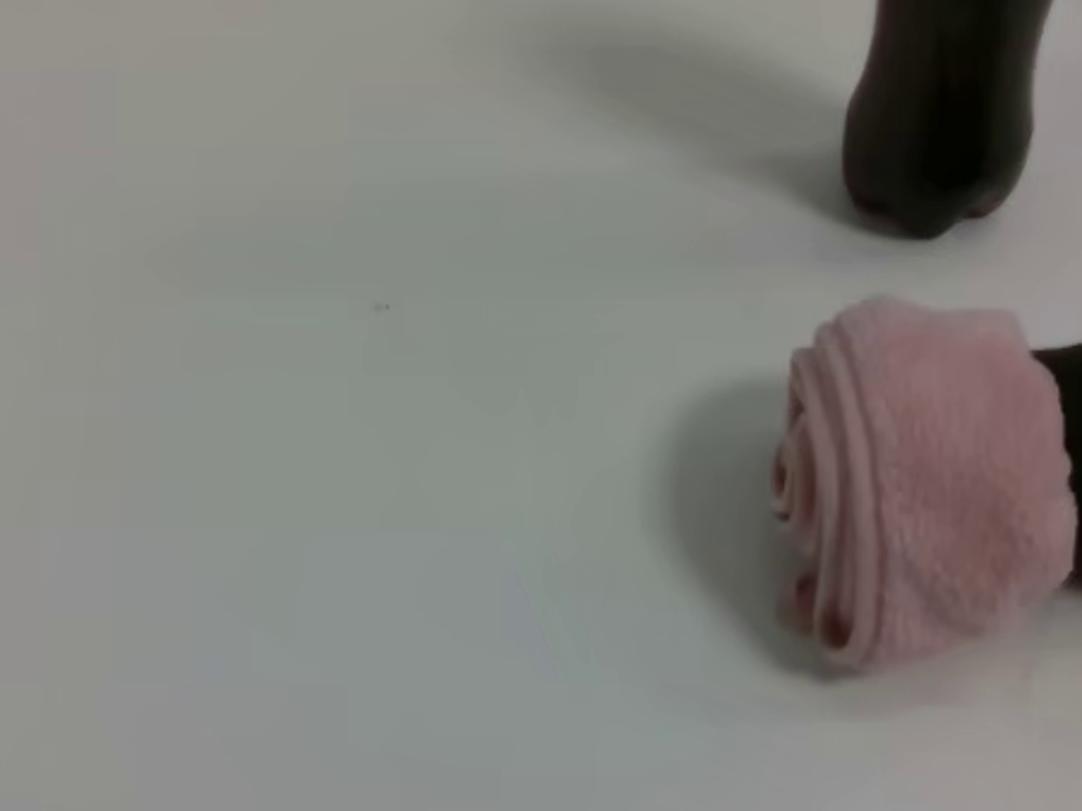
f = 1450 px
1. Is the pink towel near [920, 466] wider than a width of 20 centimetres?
Nope
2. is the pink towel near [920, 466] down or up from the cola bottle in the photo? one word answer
down
